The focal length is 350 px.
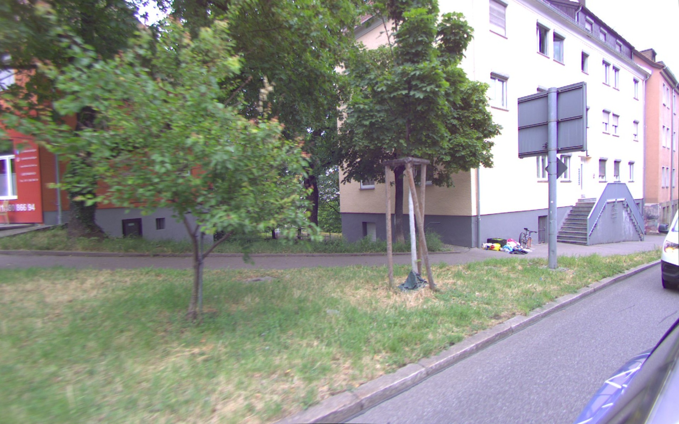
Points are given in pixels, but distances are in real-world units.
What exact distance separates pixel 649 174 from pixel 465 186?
22.0 m

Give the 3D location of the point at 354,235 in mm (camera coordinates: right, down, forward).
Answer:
(1001, 1342, 18065)

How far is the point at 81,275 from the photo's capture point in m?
6.35

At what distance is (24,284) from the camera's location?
18.3 ft

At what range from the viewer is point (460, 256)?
10567 mm

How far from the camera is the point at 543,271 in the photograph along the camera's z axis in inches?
302

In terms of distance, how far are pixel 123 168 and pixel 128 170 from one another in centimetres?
5

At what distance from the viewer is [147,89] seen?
2.81 metres

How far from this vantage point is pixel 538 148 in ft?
29.4

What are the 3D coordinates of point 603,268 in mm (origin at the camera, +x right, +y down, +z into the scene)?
(6386, 1382, 8353)

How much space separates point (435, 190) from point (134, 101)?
40.0ft

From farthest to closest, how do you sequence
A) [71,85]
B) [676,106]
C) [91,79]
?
[676,106] → [71,85] → [91,79]

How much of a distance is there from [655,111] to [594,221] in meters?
16.2

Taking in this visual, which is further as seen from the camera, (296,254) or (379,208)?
(379,208)

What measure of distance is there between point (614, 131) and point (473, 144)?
17.8 metres

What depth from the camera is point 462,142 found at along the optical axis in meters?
9.40

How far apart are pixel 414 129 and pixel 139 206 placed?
4.14m

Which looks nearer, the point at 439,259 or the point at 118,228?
the point at 439,259

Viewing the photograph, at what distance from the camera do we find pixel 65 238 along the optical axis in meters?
9.53

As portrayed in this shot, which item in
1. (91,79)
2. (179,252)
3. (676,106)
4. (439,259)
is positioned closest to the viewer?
(91,79)

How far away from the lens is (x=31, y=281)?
18.6 ft

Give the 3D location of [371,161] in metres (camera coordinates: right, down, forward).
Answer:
(1.17, -1.45, 11.28)
